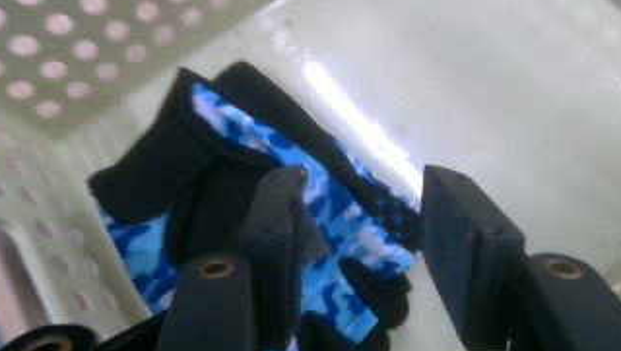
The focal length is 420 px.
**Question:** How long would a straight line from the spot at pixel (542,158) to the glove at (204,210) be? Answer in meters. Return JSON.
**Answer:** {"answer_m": 0.142}

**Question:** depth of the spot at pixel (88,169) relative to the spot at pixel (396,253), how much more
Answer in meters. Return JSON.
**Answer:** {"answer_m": 0.049}

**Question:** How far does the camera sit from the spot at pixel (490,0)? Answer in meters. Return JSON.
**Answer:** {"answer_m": 0.203}

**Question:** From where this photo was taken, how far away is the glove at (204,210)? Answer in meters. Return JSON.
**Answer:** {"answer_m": 0.160}

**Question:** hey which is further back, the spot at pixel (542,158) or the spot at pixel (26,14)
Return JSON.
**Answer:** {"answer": "spot at pixel (542,158)"}

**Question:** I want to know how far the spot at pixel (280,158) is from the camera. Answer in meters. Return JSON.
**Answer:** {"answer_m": 0.148}

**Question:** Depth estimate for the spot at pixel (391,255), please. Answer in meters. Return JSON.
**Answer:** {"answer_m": 0.150}

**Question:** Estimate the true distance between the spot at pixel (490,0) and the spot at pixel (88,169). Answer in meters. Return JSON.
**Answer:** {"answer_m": 0.209}

